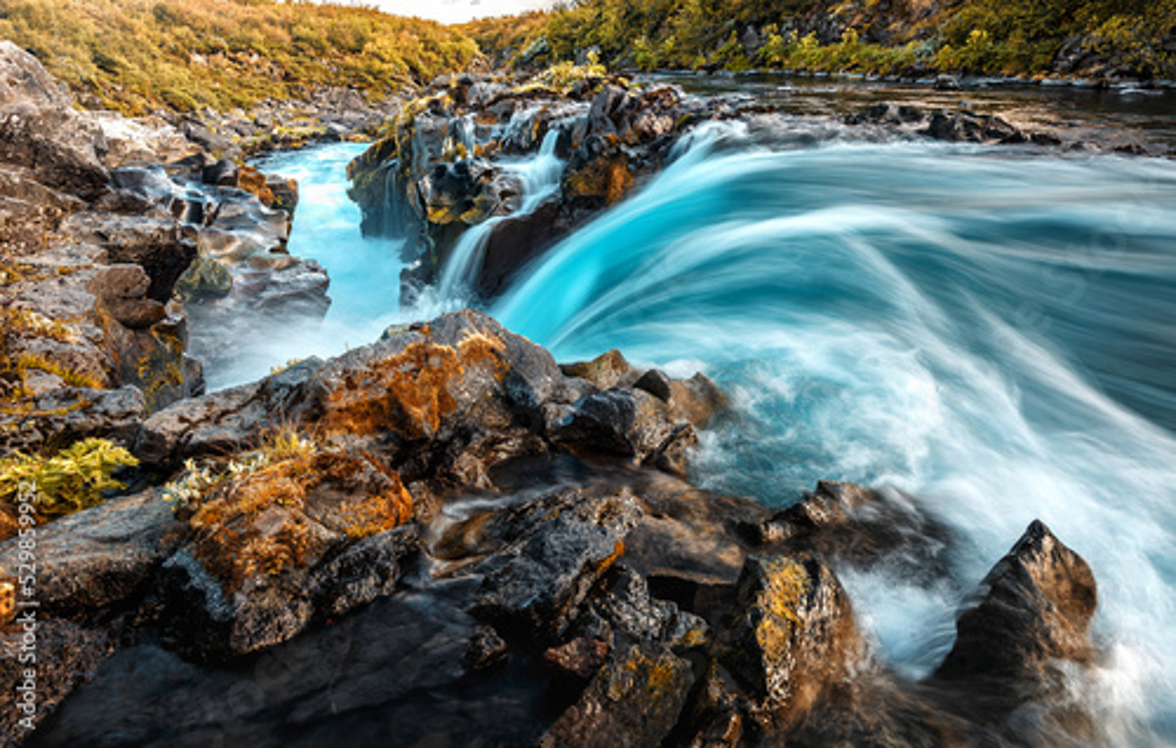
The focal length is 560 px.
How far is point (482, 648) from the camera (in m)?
3.177
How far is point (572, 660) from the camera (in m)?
3.111
